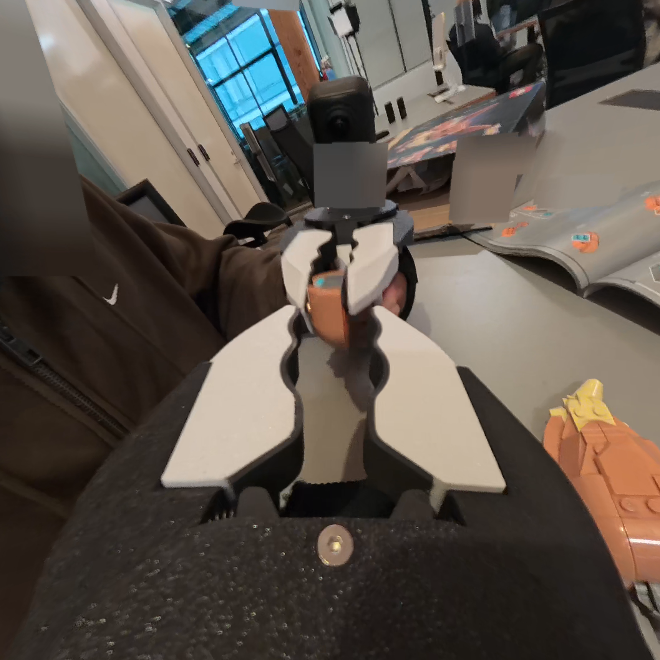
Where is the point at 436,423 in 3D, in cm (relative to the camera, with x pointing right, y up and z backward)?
(2.6, -2.3, -7.6)

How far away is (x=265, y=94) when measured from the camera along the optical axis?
464.3 cm

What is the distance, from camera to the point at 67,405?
0.225m

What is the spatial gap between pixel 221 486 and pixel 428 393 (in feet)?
0.181

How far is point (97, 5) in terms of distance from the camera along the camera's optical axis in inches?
91.94

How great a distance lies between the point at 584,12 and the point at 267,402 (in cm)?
240.2

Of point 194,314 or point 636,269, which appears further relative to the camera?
point 194,314

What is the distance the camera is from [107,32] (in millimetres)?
2383

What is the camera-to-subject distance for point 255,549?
49 millimetres

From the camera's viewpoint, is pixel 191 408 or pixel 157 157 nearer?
pixel 191 408

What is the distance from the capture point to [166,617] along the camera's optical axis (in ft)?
0.140

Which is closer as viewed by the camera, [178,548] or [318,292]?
[178,548]

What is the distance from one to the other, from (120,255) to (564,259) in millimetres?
415

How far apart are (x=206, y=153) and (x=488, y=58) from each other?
306.6cm

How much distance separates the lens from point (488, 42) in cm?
306.5

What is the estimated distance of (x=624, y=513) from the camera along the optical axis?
0.117m

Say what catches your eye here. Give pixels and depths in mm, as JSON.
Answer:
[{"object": "open grey instruction booklet", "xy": [605, 247], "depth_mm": 236}]

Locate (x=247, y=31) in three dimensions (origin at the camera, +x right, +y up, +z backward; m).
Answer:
(-1.116, 4.066, -4.247)
